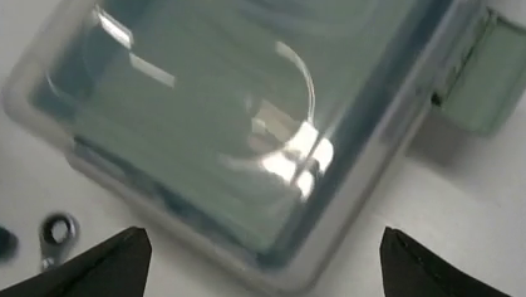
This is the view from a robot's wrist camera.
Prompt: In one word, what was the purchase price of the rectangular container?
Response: Unknown

Prompt: how much further does the gripper need to advance to be level with the spot at (274, 52)
Response: ~122 mm

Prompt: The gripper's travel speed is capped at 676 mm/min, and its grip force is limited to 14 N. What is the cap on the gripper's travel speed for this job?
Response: 676 mm/min

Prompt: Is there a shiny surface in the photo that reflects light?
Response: Yes, there is.

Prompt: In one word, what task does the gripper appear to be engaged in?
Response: Unclear

